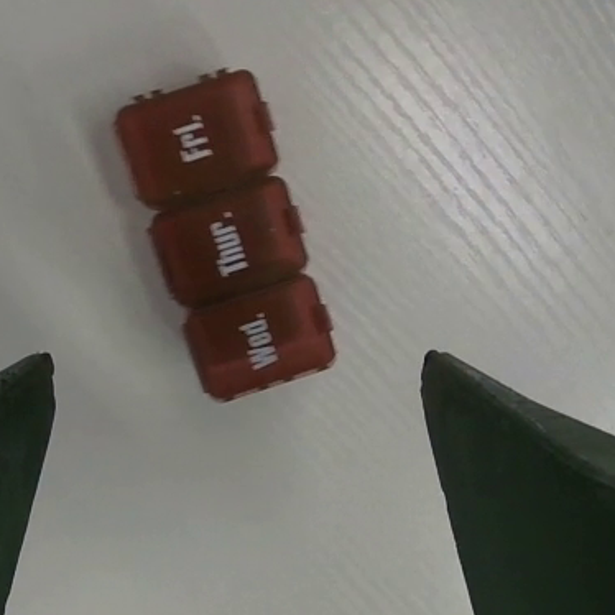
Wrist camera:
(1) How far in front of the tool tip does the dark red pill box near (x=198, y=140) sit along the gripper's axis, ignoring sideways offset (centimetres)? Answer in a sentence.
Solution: Along the gripper's pointing direction, the dark red pill box near (x=198, y=140) lies ahead of the fingertips by 5.5 centimeters.
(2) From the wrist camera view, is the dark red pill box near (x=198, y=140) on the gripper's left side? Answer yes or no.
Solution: yes
